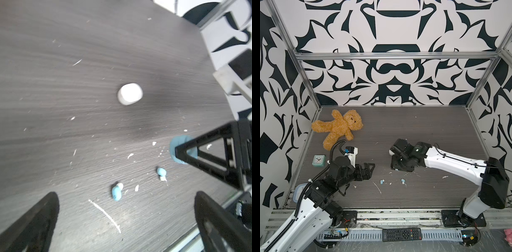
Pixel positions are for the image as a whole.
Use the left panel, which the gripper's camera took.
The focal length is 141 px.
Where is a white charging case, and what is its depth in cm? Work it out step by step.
Location: (129, 93)
Opposite edges: (126, 84), (133, 103)
Size in the image = sqrt((133 - 126)**2 + (103 - 84)**2) = 20 px
Actual size ~ 4.4 cm
Distance from the camera = focal length * actual size / size in the image = 141 * 4.4 / 20 = 31.0 cm
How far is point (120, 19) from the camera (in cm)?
41.8
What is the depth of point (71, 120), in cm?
25.4
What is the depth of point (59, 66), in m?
0.273
